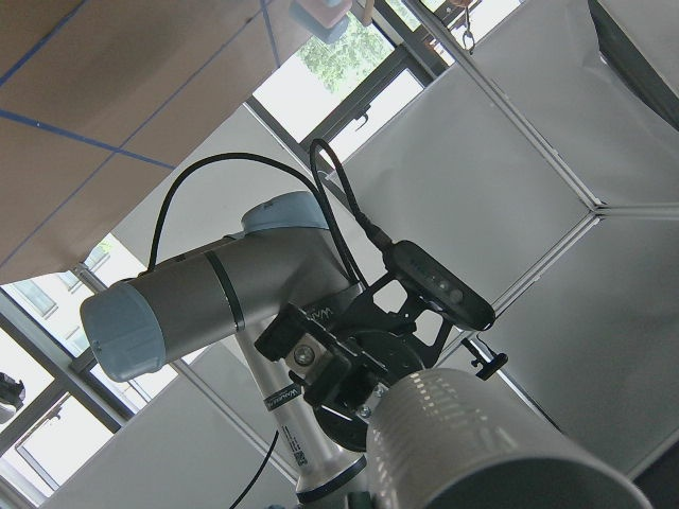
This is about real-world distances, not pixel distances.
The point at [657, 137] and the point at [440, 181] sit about 1.3 metres from each other.
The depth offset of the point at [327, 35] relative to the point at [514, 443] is 0.7 metres.
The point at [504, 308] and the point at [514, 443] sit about 1.4 metres from each other.
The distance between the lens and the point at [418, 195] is 2.7 metres.
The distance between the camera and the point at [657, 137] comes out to 2.8 metres.
